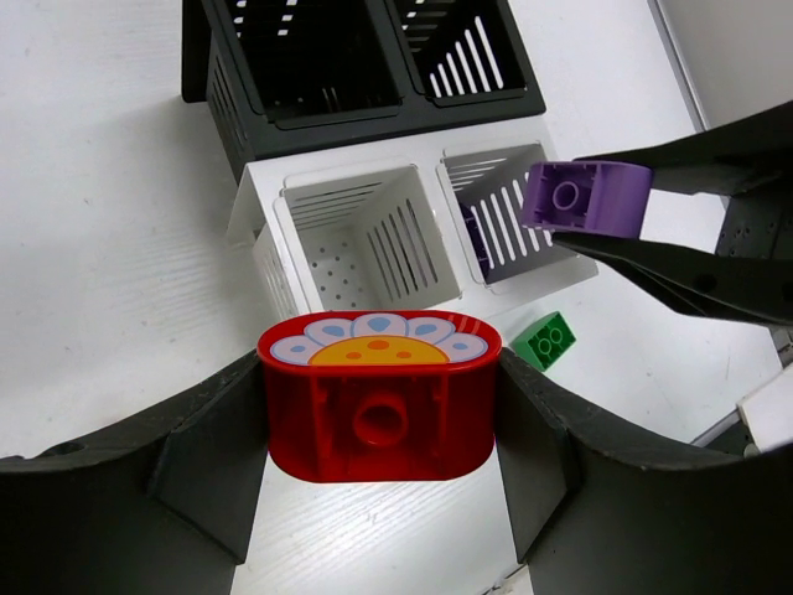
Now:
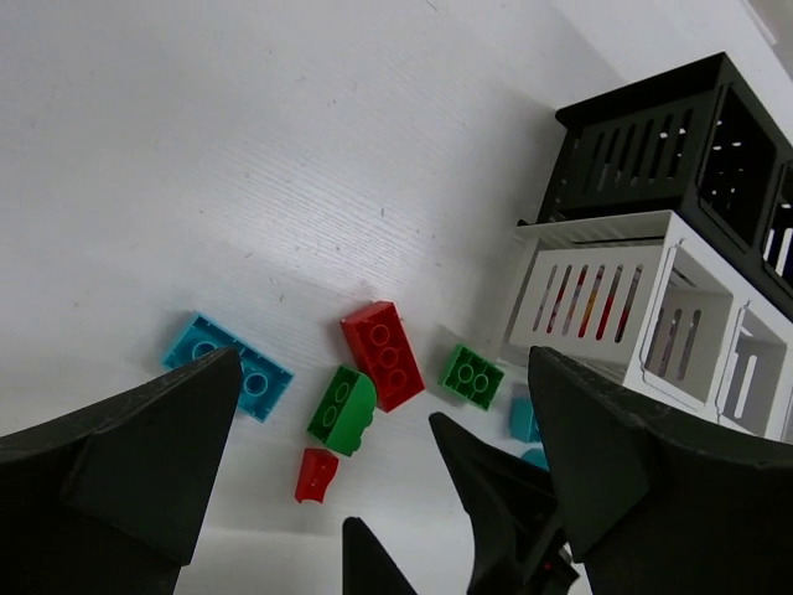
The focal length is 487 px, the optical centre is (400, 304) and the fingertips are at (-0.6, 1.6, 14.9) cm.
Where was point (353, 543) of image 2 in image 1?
out of view
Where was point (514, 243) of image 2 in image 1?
[239, 251]
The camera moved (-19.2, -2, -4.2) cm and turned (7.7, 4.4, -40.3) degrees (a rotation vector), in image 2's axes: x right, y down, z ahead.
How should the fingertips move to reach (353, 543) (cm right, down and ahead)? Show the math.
Same point in image 1: out of view, so can't triangulate
Depth ~ 27.0 cm
Right of the camera = (x - centre x) * depth / focal length = (353 - 400) * 27.0 / 487 = -2.6 cm
Down from the camera = (y - centre y) * depth / focal length = (543 - 304) * 27.0 / 487 = 13.3 cm
Offset = (right, down, depth) - fingertips = (-2.6, 13.3, 27.0) - (-0.6, 1.6, 14.9) = (-2.0, 11.7, 12.1) cm
Would closing now pinch that exact spot? no
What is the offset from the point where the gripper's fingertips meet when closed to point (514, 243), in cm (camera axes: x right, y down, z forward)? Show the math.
Same point in image 1: (239, 251)
Lens distortion: small
Corrected for the turn = (239, 251) rotated by (-7.7, -4.4, 40.3) degrees = (255, 207)
Shift in x = 255 - 514 = -259 px
Pixels from centre = 255 - 400 = -145 px
Depth = (focal length * move right - pixels from centre * move ahead) / shift = (487 * (-19.2) - (-145) * (-4.2)) / (-259) = (-9350.4 - 609) / (-259) = -9959.4 / (-259) = 38.5 cm
Right of the camera = (x - centre x) * depth / focal length = (514 - 400) * 38.5 / 487 = 9.0 cm
Down from the camera = (y - centre y) * depth / focal length = (243 - 304) * 38.5 / 487 = -4.8 cm
Offset = (right, down, depth) - fingertips = (9.0, -4.8, 38.5) - (-0.6, 1.6, 14.9) = (9.6, -6.4, 23.6) cm
Would closing now pinch that exact spot? no
